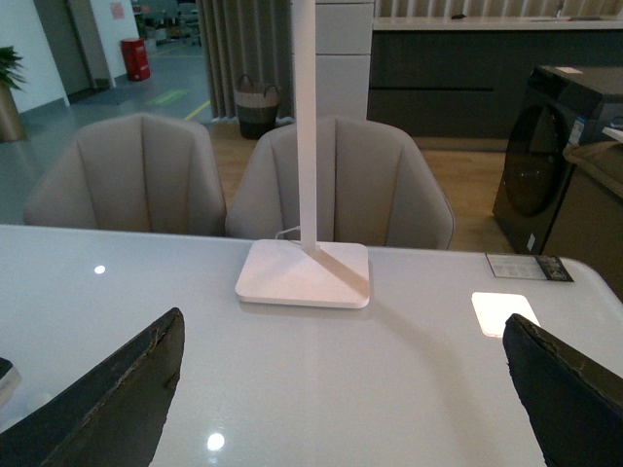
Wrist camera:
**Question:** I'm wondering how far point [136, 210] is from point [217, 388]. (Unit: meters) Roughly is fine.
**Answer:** 0.65 m

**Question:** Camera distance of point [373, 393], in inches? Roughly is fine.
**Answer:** 20 in

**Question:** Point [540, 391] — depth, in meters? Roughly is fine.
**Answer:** 0.08 m

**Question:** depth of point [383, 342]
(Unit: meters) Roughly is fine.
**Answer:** 0.57 m

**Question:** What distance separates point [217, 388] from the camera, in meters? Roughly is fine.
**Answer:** 0.50 m

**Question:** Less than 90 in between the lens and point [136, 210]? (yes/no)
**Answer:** yes

